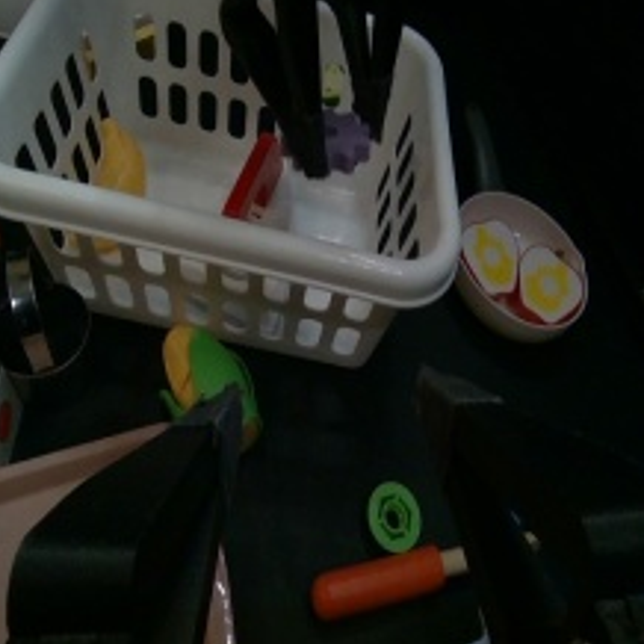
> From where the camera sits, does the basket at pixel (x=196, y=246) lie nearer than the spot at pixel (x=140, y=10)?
Yes.
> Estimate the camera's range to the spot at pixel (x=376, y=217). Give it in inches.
It's roughly 17.3 in from the lens.
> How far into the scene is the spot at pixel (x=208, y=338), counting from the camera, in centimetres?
Approximately 33.4 cm.
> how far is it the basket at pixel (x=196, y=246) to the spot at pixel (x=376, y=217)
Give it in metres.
It comes to 0.217 m.
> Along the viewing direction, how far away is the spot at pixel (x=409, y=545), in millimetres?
I'd estimate 303 mm.
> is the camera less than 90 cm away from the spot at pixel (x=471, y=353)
Yes.
